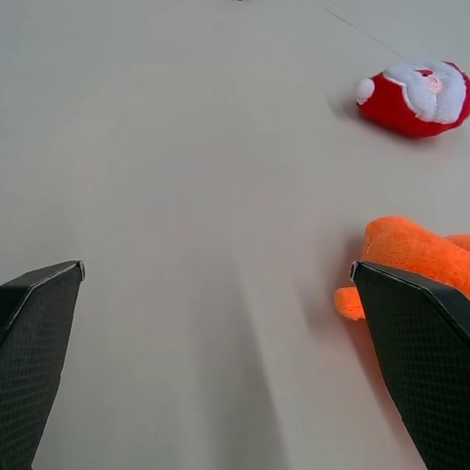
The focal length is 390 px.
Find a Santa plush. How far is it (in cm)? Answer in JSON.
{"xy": [416, 98], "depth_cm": 24.1}
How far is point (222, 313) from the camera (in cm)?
16.0
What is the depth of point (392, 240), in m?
0.163
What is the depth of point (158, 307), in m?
0.156
